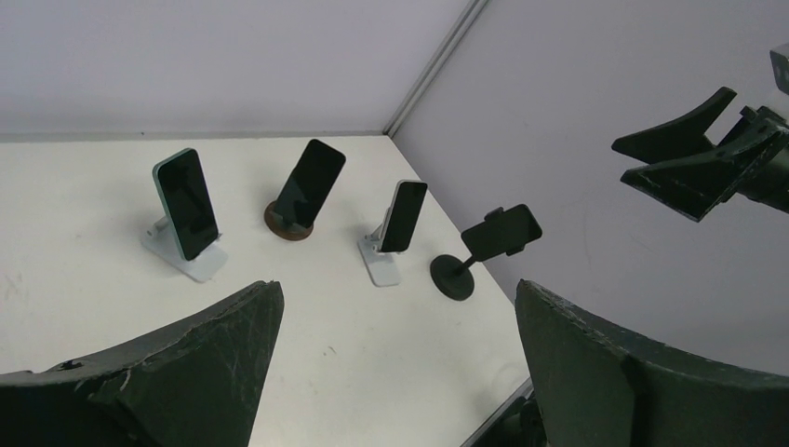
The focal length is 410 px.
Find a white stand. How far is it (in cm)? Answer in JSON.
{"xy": [379, 261], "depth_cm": 80.0}
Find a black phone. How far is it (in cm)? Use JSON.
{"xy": [321, 162], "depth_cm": 68.6}
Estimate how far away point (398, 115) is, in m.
1.125
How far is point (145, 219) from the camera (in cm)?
60.6
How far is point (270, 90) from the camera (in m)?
0.798
